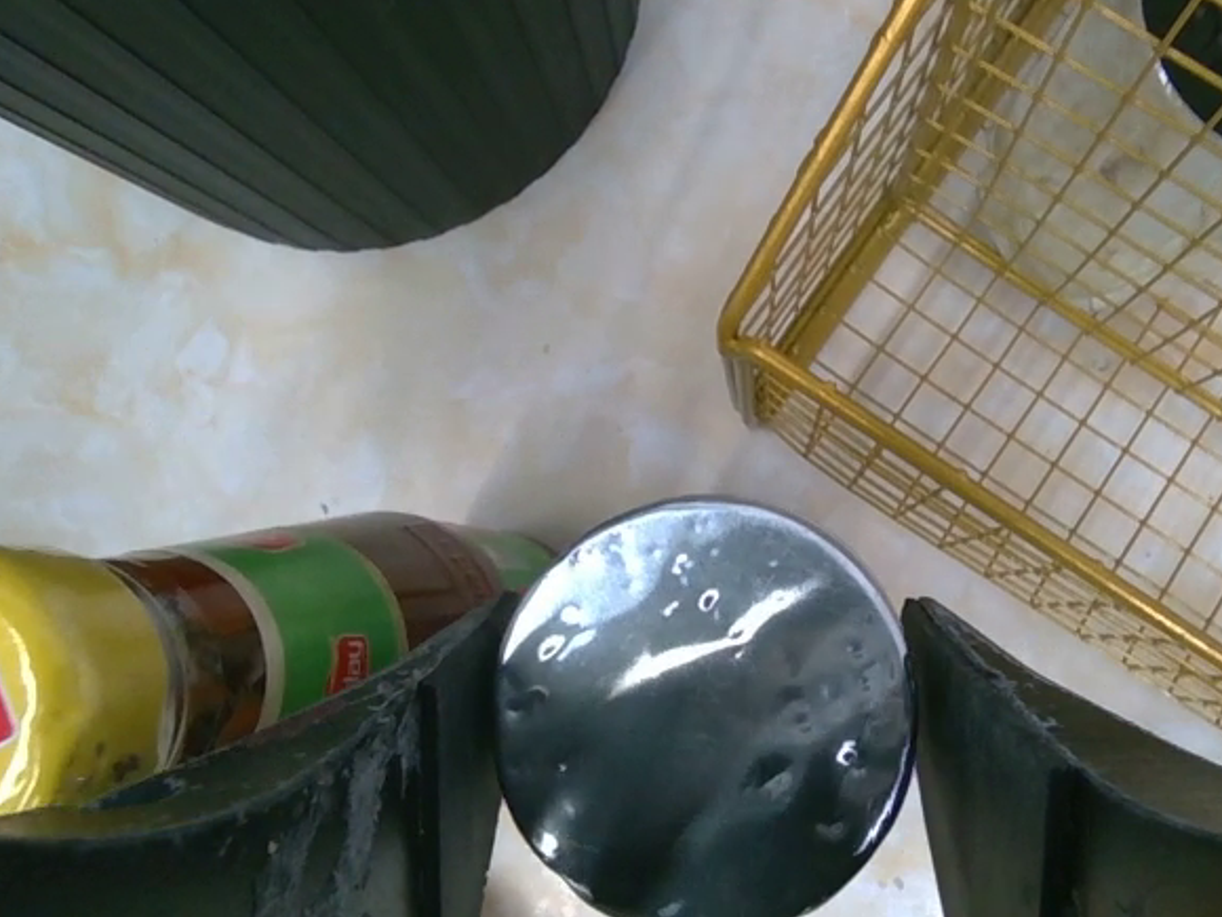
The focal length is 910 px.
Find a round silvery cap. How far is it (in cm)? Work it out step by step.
Location: (706, 698)
Edge pixels: (497, 726), (912, 710)
Apparent size = √((912 − 497)² + (726 − 710)²) = 415 px
Actual size ≈ 5.3 cm
Distance from the camera = focal length × actual size ÷ apparent size = 910 × 5.3 ÷ 415 = 11.6 cm
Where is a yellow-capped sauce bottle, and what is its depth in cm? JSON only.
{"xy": [49, 671], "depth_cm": 8.1}
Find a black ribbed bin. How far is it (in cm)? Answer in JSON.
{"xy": [336, 108], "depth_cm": 19.9}
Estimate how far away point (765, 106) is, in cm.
28.2
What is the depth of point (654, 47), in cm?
28.5
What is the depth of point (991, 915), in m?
0.10
